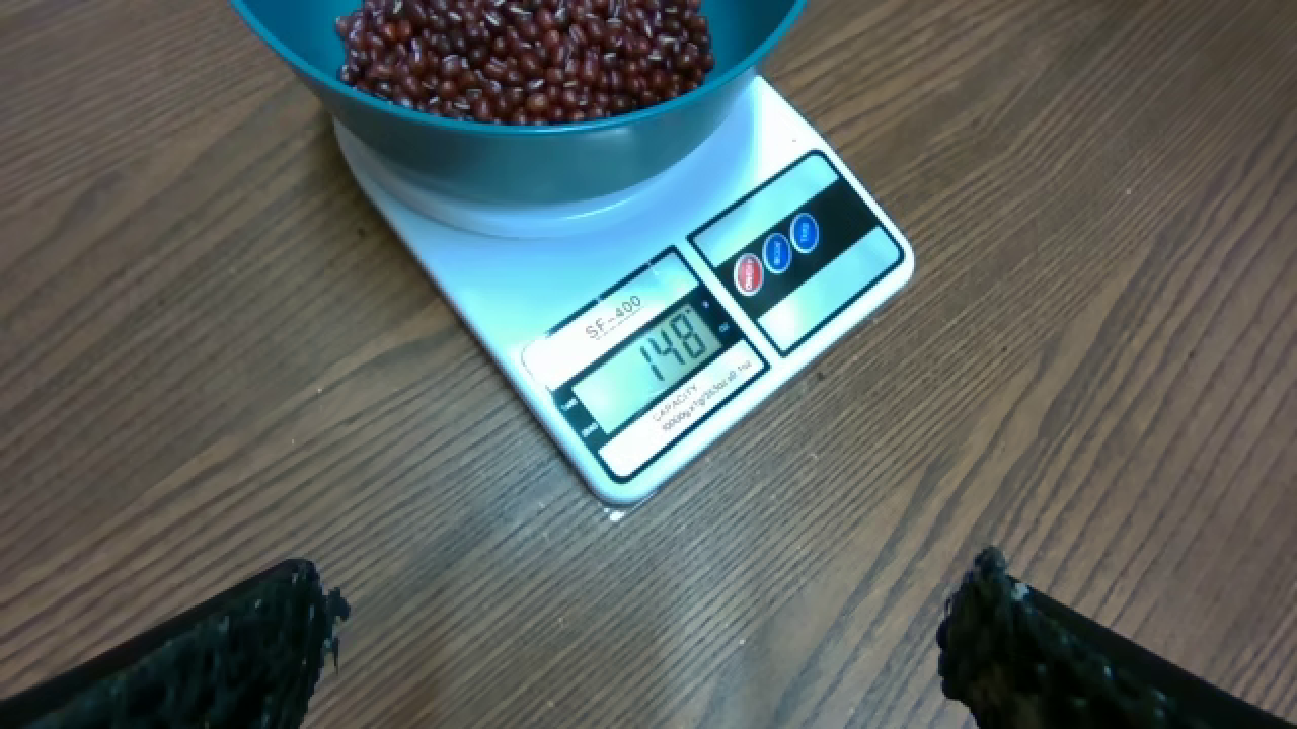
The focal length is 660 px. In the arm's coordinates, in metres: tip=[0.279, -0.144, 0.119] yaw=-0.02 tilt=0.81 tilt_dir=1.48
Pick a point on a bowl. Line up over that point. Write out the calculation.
Bowl: pixel (501, 165)
Spot straight below the gripper: (616, 601)
Error right in the picture ~ -0.036 m
Error up in the picture ~ 0.105 m
Picture right, in the arm's axes = (cos(yaw), sin(yaw)) = (cos(-0.02), sin(-0.02)) = (1.000, -0.020)
Picture up, in the arm's axes = (-sin(yaw), cos(yaw)) = (0.020, 1.000)
Move = error right * picture right + error up * picture up = -0.036 * (1.000, -0.020) + 0.105 * (0.020, 1.000) = (-0.034, 0.106) m
Goal = tip + move = (0.279, -0.144) + (-0.034, 0.106) = (0.245, -0.038) m
Length of the move = sqrt((-0.034)**2 + 0.106**2) = 0.111 m
Lined up before moving (within 0.02 m)? 0.111 >= 0.02, so no
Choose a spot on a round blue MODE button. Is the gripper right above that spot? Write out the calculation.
Round blue MODE button: pixel (803, 223)
Spot straight below the gripper: (616, 601)
Error right in the picture ~ 0.065 m
Error up in the picture ~ 0.133 m
Picture right, in the arm's axes = (cos(yaw), sin(yaw)) = (cos(-0.02), sin(-0.02)) = (1.000, -0.020)
Picture up, in the arm's axes = (-sin(yaw), cos(yaw)) = (0.020, 1.000)
Move = error right * picture right + error up * picture up = 0.065 * (1.000, -0.020) + 0.133 * (0.020, 1.000) = (0.068, 0.132) m
Goal = tip + move = (0.279, -0.144) + (0.068, 0.132) = (0.347, -0.012) m
Length of the move = sqrt(0.068**2 + 0.132**2) = 0.148 m
Lined up (within 0.02 m)? 0.148 >= 0.02, so no
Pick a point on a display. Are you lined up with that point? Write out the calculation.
Display: pixel (669, 351)
Spot straight below the gripper: (616, 601)
Error right in the picture ~ 0.015 m
Error up in the picture ~ 0.080 m
Picture right, in the arm's axes = (cos(yaw), sin(yaw)) = (cos(-0.02), sin(-0.02)) = (1.000, -0.020)
Picture up, in the arm's axes = (-sin(yaw), cos(yaw)) = (0.020, 1.000)
Move = error right * picture right + error up * picture up = 0.015 * (1.000, -0.020) + 0.080 * (0.020, 1.000) = (0.017, 0.080) m
Goal = tip + move = (0.279, -0.144) + (0.017, 0.080) = (0.296, -0.064) m
Length of the move = sqrt(0.017**2 + 0.080**2) = 0.082 m
Lined up (within 0.02 m)? 0.082 >= 0.02, so no
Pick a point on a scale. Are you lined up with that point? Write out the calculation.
Scale: pixel (651, 300)
Spot straight below the gripper: (616, 601)
Error right in the picture ~ 0.008 m
Error up in the picture ~ 0.098 m
Picture right, in the arm's axes = (cos(yaw), sin(yaw)) = (cos(-0.02), sin(-0.02)) = (1.000, -0.020)
Picture up, in the arm's axes = (-sin(yaw), cos(yaw)) = (0.020, 1.000)
Move = error right * picture right + error up * picture up = 0.008 * (1.000, -0.020) + 0.098 * (0.020, 1.000) = (0.010, 0.098) m
Goal = tip + move = (0.279, -0.144) + (0.010, 0.098) = (0.289, -0.046) m
Length of the move = sqrt(0.010**2 + 0.098**2) = 0.099 m
Lined up (within 0.02 m)? 0.099 >= 0.02, so no
